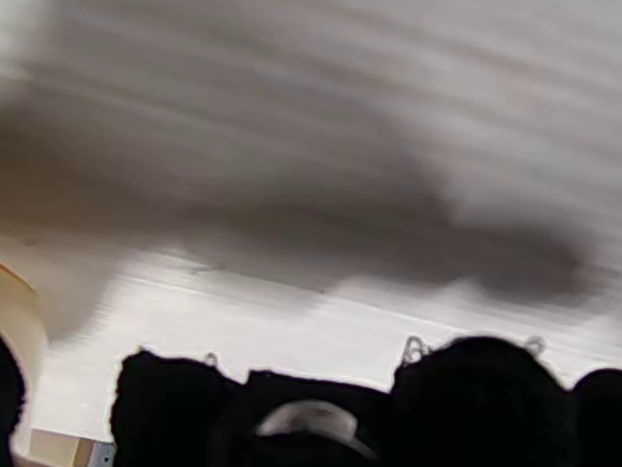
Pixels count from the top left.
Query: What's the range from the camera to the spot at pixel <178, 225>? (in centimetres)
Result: Depth: 10.4 centimetres.
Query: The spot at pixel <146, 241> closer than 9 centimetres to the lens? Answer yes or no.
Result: No.
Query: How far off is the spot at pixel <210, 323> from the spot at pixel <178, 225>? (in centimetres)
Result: Best guess: 4.7 centimetres.
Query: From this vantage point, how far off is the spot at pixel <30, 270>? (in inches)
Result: Looks like 5.3 inches.
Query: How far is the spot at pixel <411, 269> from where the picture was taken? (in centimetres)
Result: The depth is 10.4 centimetres.
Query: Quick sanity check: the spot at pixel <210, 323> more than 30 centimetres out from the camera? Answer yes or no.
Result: No.
